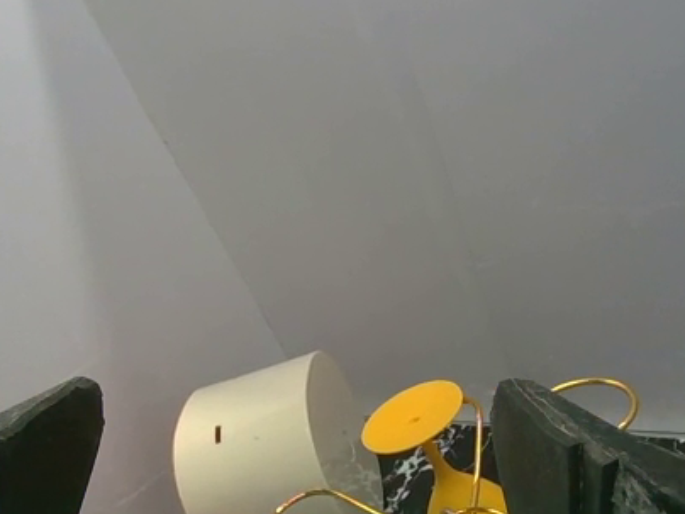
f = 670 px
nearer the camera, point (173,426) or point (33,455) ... point (33,455)
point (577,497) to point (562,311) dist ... 733 millimeters
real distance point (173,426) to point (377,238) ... 402 millimeters
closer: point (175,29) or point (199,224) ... point (175,29)
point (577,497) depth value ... 100 millimeters
